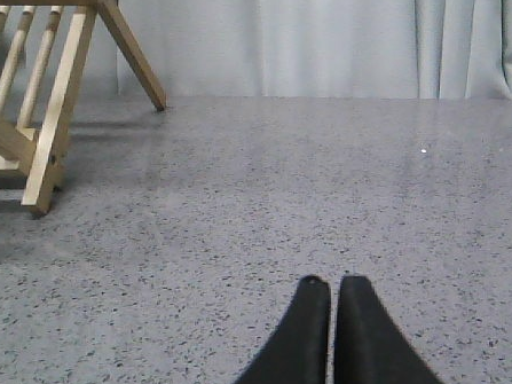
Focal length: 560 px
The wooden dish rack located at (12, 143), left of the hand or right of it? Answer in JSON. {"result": "left"}
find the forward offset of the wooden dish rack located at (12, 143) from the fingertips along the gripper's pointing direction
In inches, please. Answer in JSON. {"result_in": 9.9}
